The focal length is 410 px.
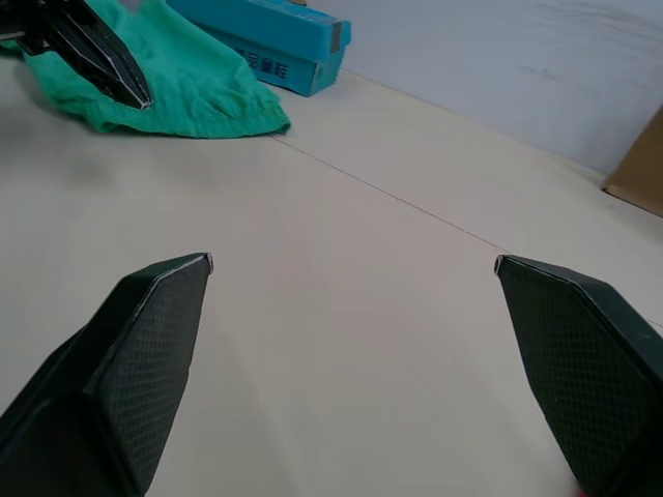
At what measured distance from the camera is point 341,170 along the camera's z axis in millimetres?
382

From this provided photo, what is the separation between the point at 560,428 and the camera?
0.07 meters

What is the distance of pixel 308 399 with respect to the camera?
17.2cm

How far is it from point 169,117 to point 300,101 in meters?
0.22

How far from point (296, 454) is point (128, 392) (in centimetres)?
10.6

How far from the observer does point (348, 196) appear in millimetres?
342

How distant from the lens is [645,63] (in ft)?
1.91

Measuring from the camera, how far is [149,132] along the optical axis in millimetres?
338

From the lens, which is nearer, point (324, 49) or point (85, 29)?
point (85, 29)

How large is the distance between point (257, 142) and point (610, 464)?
1.209 feet

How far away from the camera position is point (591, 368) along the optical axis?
0.07 meters

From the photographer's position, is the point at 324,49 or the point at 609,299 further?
the point at 324,49

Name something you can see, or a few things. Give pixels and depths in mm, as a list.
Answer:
- shorts [175, 89]: 372 mm

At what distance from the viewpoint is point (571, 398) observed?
0.229ft

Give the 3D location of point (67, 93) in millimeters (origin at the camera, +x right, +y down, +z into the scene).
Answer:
(-209, -116, 317)

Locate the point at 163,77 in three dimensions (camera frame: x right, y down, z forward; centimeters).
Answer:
(-15.5, -15.0, 37.0)

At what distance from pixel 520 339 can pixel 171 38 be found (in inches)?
21.46

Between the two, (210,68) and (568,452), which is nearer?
(568,452)
